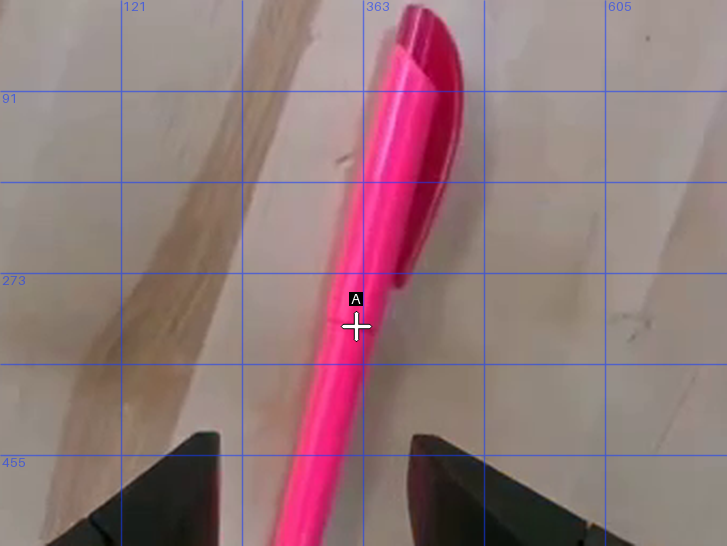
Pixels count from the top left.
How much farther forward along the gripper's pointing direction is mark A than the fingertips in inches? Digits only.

1.4

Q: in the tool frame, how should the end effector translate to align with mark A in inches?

0.3 right, 0.5 up

